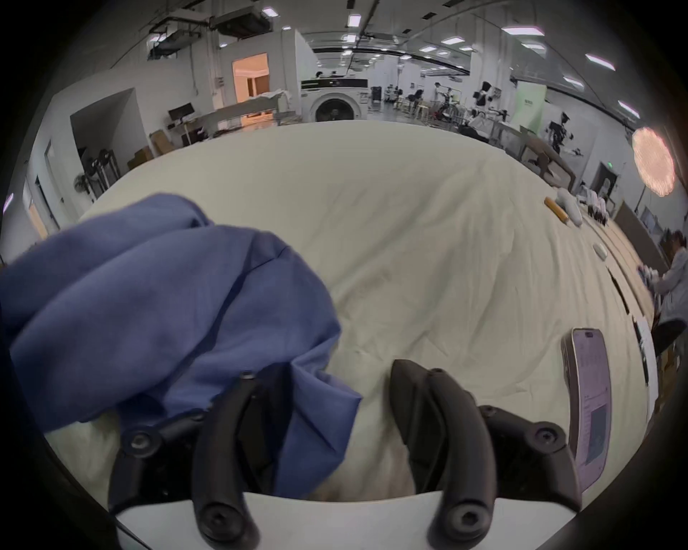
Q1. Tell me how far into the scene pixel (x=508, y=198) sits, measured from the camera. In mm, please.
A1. Around 258mm.

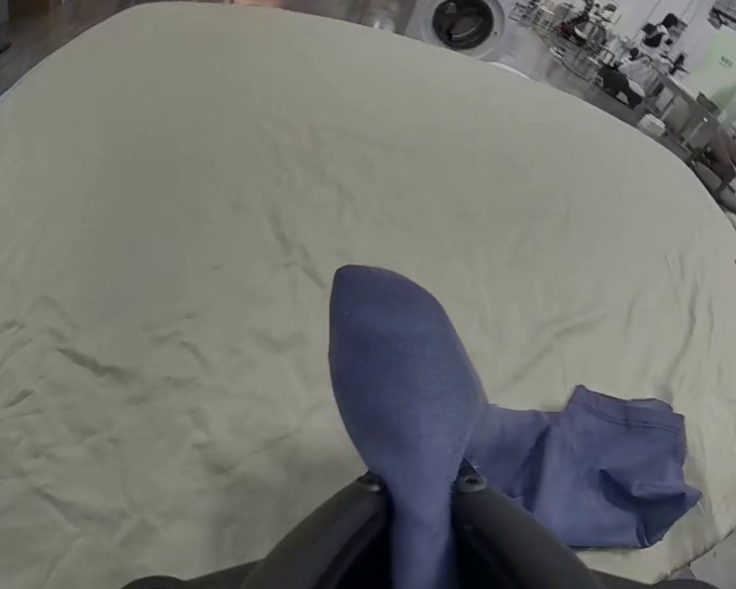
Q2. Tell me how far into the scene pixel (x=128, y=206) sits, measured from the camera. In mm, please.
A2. Around 318mm.

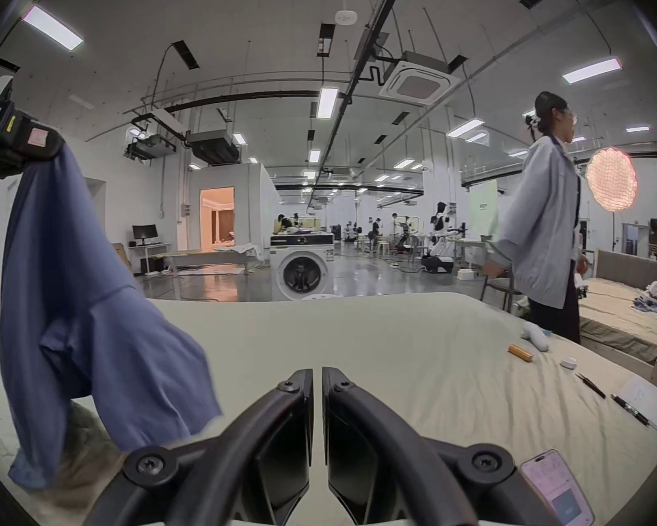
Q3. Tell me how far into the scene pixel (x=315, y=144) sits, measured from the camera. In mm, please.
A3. Around 8816mm.

